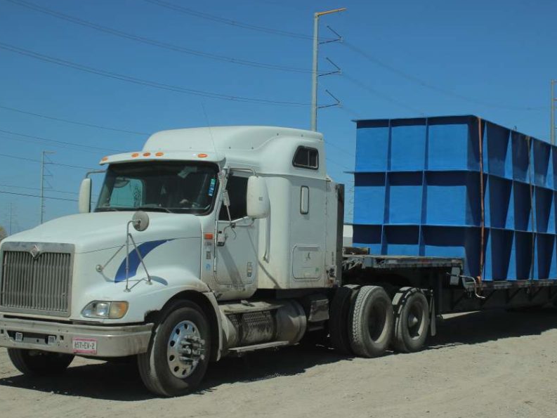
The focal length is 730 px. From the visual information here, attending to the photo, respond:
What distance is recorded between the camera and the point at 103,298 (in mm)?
7702

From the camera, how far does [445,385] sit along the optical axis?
9278mm

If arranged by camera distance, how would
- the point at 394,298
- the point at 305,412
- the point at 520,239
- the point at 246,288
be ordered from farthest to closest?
1. the point at 520,239
2. the point at 394,298
3. the point at 246,288
4. the point at 305,412

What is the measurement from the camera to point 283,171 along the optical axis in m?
10.1

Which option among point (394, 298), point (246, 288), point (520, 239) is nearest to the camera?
point (246, 288)

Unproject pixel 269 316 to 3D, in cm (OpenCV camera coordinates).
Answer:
(-12, 144, 971)

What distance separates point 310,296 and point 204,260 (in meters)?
2.38

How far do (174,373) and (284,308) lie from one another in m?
2.37

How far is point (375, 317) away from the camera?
11.8m

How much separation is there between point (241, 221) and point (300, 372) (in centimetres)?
232

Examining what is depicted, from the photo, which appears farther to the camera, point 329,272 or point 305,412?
point 329,272

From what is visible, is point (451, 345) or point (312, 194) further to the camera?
point (451, 345)

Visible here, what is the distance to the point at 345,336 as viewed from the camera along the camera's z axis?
1136 cm

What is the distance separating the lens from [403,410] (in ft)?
25.4

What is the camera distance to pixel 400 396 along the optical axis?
27.9 ft

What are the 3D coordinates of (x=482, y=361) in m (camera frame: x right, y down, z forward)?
(3.23, 2.42, 11.39)

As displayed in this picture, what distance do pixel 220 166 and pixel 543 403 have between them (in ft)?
15.7

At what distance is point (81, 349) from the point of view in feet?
25.0

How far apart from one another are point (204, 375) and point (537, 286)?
9278 mm

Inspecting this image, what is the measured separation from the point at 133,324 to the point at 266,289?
2.66m

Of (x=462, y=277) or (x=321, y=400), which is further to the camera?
(x=462, y=277)

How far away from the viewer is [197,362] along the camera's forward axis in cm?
840

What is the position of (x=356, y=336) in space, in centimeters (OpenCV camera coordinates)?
(120, 197, 1116)
